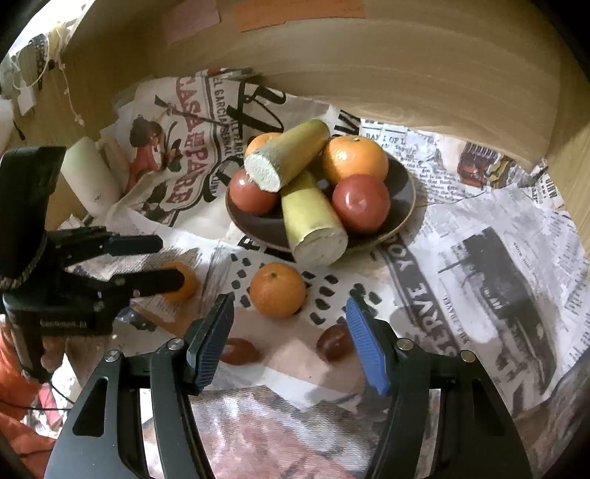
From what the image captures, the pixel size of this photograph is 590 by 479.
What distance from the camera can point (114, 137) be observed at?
29.2cm

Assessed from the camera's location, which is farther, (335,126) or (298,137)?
(335,126)

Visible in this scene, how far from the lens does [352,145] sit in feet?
0.615

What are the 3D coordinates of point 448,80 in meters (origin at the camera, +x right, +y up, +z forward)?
(0.215, 0.221, 0.189)

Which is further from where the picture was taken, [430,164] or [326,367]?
[430,164]

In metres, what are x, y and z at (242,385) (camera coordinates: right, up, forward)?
(-0.029, -0.088, 0.121)

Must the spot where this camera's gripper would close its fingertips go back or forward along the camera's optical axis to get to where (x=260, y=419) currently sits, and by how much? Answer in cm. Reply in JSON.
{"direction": "back", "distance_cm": 2.5}

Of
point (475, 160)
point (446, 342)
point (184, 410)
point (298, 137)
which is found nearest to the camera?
point (184, 410)

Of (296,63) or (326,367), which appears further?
(296,63)

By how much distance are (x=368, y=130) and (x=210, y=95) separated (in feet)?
0.770

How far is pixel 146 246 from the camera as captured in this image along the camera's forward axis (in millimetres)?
181

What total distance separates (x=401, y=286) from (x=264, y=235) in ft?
0.376

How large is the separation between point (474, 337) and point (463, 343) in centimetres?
1.1

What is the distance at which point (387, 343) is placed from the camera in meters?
0.074

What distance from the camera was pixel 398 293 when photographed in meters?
0.153

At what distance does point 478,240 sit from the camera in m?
0.164

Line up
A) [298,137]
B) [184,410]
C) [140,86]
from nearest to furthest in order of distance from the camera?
[184,410] < [298,137] < [140,86]

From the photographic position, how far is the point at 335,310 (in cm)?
15.1

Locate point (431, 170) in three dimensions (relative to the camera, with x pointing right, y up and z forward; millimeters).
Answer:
(193, 101, 254)

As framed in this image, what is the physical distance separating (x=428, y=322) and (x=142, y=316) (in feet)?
0.734

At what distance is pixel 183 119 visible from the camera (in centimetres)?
28.6

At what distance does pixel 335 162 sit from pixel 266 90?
0.161 metres

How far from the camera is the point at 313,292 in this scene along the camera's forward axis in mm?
162

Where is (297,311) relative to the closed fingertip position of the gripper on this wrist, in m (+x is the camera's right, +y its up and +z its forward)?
(0.005, -0.010, 0.023)

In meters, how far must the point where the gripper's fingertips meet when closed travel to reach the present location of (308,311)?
0.027

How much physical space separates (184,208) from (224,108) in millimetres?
146

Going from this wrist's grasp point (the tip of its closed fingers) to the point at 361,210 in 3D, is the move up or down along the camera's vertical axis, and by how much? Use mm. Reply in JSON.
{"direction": "up", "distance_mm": 61}
